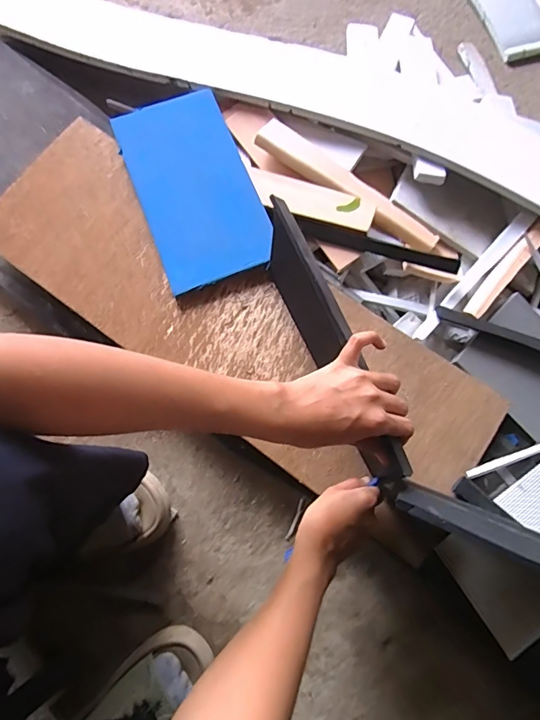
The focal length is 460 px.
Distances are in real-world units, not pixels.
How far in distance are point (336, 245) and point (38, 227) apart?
40.3cm

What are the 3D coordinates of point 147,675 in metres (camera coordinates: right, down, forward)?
(-0.130, 0.335, 0.492)

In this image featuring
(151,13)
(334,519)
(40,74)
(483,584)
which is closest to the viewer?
(334,519)

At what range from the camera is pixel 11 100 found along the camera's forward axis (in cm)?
66.5

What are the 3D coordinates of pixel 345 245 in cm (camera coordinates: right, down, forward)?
(10.0, -15.5, 61.5)

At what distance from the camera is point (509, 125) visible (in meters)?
0.712

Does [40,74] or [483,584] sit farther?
[40,74]

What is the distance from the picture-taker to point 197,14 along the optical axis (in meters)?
0.807

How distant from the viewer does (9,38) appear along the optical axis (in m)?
0.712

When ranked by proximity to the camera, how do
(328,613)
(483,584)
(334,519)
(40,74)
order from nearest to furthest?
(334,519)
(483,584)
(328,613)
(40,74)

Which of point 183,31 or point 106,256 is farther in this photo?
point 183,31

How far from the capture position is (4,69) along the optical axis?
691mm

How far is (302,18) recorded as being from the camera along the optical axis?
80.2cm

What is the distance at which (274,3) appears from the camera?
32.04 inches

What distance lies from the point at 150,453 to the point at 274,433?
0.305 meters

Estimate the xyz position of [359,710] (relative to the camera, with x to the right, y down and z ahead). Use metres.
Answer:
(0.102, 0.400, 0.537)

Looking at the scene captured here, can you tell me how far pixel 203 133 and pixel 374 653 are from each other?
2.335 feet

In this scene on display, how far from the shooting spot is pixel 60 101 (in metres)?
0.670

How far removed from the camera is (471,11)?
2.671 feet

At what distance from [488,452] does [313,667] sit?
0.324 meters

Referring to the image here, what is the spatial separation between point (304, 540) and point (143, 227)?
0.442 metres

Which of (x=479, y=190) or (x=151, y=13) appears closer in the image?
(x=479, y=190)

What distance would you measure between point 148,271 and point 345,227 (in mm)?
266
